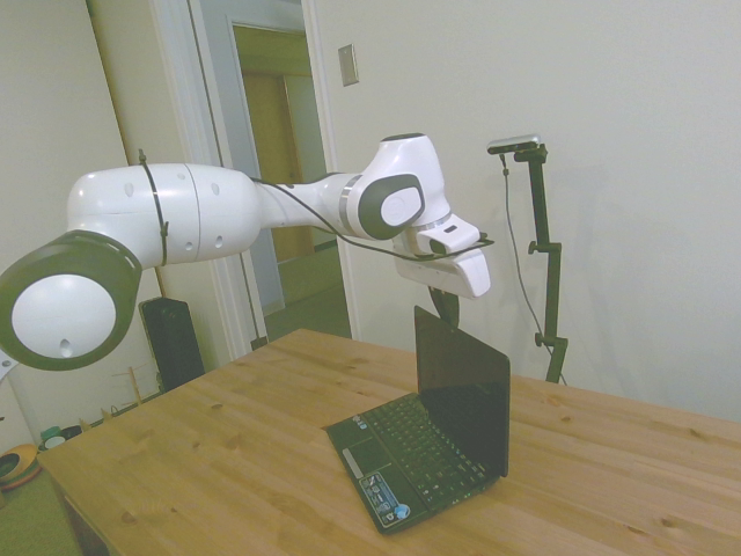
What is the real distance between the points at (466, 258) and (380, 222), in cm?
14.4
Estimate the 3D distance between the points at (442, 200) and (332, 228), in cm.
17.1
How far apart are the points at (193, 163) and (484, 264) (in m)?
0.42
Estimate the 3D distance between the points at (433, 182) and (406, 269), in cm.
19.3
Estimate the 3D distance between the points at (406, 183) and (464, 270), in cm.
15.2
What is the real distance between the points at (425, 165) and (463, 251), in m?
0.14
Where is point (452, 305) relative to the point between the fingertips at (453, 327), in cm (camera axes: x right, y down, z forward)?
-0.9, -4.1, -3.8
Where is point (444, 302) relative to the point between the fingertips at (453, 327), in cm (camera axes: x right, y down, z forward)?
-2.2, -4.5, -3.4
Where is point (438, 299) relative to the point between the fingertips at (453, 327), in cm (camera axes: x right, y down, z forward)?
-3.0, -5.0, -2.4
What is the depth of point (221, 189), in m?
0.47
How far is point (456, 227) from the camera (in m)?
0.68
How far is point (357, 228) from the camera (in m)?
0.62
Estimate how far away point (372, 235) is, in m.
0.62
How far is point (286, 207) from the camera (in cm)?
64.5
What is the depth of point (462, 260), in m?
0.66
